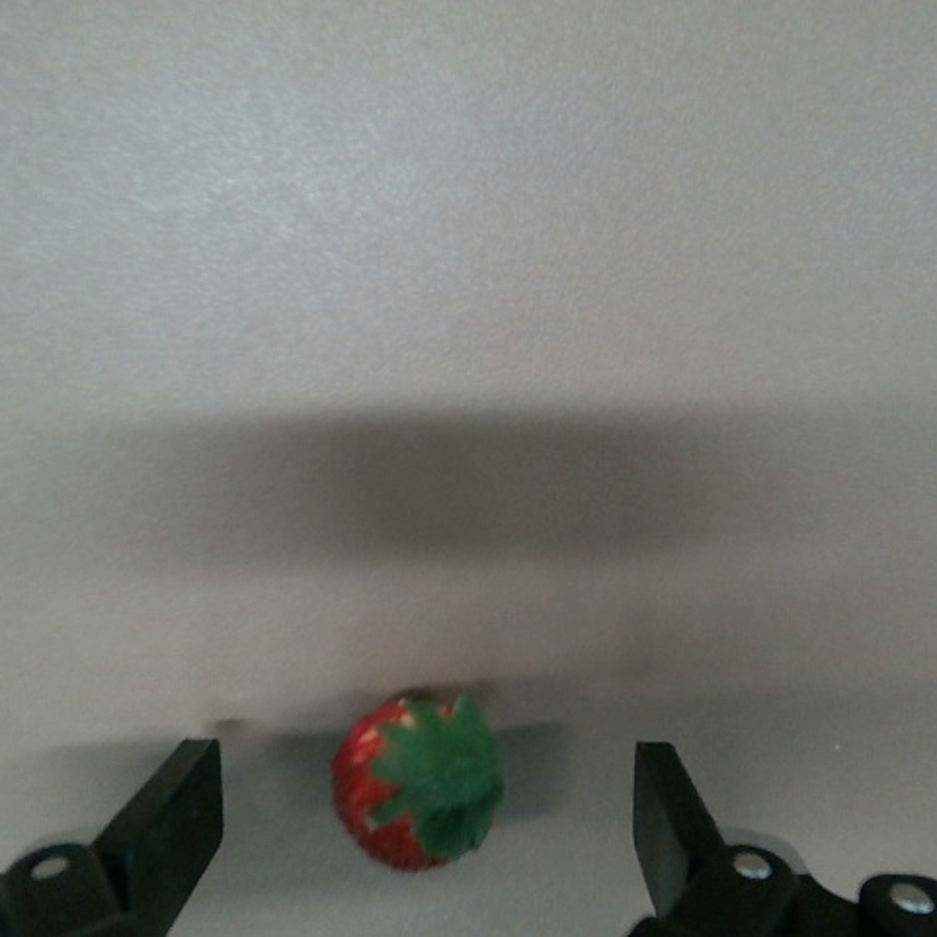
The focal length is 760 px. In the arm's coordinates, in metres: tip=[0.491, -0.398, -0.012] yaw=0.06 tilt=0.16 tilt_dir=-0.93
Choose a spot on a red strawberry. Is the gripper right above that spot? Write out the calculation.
Red strawberry: pixel (416, 770)
Going straight down, the gripper lands at: (429, 763)
Gap right in the picture ≈ -0.002 m
Gap up in the picture ≈ 0.011 m
Picture right, in the arm's axes = (cos(yaw), sin(yaw)) = (cos(0.06), sin(0.06)) = (0.998, 0.060)
Picture up, in the arm's axes = (-sin(yaw), cos(yaw)) = (-0.060, 0.998)
Move = gap right × picture right + gap up × picture up = -0.002 × (0.998, 0.060) + 0.011 × (-0.060, 0.998) = (-0.003, 0.011) m
New position = tip + move = (0.491, -0.398) + (-0.003, 0.011) = (0.488, -0.387) m
Distance to move = √((-0.003)² + 0.011²) = 0.011 m
Lined up (within 0.02 m)? 0.011 < 0.02, so yes
